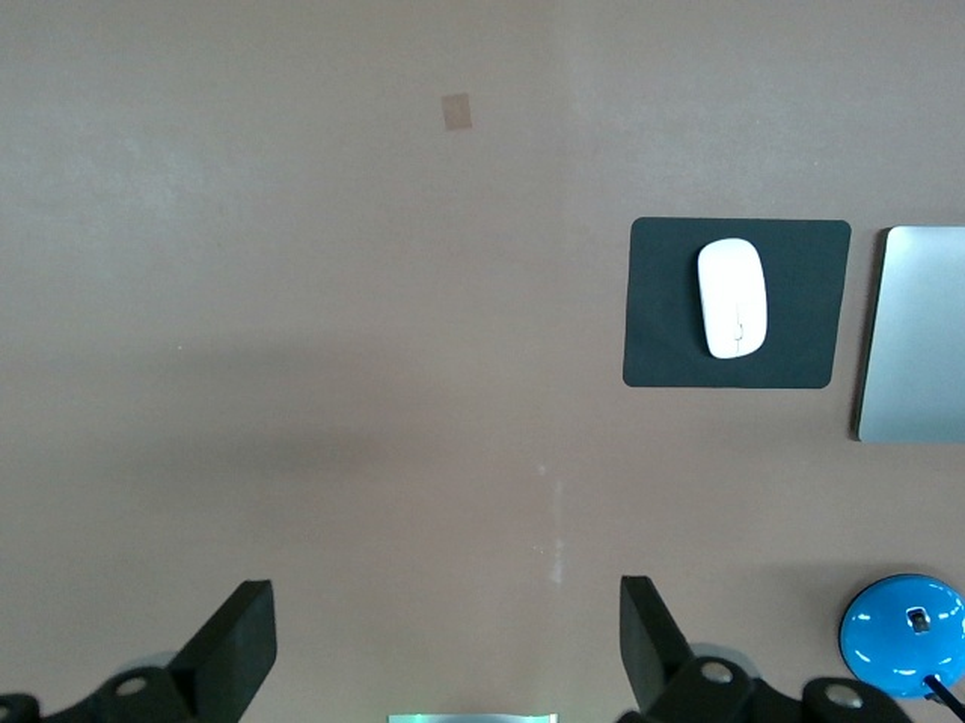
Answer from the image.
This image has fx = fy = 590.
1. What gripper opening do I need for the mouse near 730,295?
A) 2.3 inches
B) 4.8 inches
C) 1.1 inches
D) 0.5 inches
A
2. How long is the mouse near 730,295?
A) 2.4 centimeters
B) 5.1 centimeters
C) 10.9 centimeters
C
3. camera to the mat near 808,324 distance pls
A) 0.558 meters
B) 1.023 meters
A
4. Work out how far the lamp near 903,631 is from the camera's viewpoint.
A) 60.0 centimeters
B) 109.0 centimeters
A
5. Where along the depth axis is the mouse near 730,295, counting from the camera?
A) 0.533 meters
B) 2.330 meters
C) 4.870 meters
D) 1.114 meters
A
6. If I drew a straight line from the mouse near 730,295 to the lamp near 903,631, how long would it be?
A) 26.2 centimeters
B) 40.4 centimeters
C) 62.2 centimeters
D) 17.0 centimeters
B
